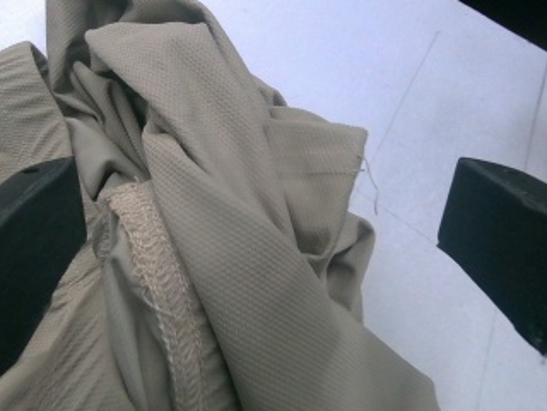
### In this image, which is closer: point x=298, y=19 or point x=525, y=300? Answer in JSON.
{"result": "point x=525, y=300"}

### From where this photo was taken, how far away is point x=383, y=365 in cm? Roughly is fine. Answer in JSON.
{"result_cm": 12}

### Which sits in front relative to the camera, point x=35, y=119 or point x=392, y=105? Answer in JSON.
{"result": "point x=35, y=119"}

